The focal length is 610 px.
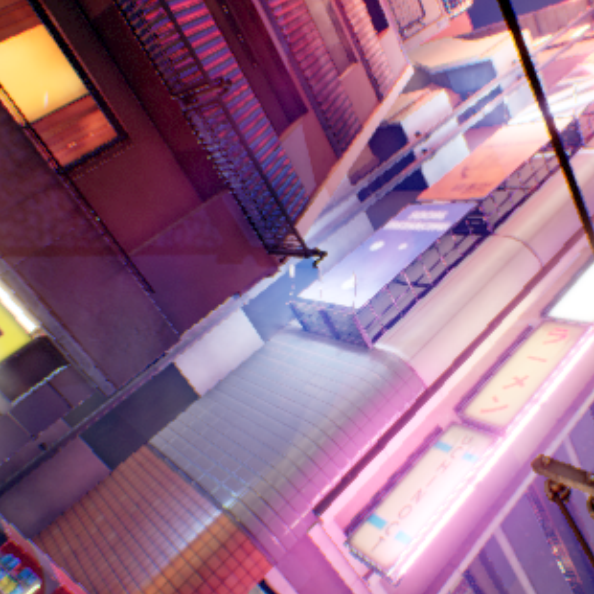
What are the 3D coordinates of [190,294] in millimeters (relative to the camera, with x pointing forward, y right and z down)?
(9163, -1446, -29)

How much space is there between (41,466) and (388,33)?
14.0 m

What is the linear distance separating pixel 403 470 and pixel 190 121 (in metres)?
7.96

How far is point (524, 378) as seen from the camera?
496 inches

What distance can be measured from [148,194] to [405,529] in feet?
23.8

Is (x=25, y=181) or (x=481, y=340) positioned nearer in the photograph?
(x=25, y=181)

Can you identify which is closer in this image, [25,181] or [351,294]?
[25,181]

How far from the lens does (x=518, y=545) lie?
14.6 meters

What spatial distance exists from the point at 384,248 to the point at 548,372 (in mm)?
5180

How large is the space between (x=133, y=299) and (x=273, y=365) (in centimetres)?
691

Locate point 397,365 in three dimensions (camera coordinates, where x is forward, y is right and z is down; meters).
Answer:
(12.68, 2.16, 1.44)

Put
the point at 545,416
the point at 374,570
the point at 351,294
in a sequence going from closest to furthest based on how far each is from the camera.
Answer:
the point at 374,570
the point at 351,294
the point at 545,416

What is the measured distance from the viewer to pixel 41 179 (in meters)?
7.99

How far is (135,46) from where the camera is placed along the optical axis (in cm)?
876

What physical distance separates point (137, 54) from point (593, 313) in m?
10.5

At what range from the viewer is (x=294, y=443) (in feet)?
39.4

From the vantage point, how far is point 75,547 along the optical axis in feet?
42.5

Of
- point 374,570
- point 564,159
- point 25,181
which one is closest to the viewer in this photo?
point 564,159

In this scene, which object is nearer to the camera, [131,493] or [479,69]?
[131,493]

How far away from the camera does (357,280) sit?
14.5 meters

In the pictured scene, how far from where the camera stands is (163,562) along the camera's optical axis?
1107 cm

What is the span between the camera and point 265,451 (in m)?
12.3

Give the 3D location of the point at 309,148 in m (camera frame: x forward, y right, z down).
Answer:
(11.61, 0.31, -2.75)
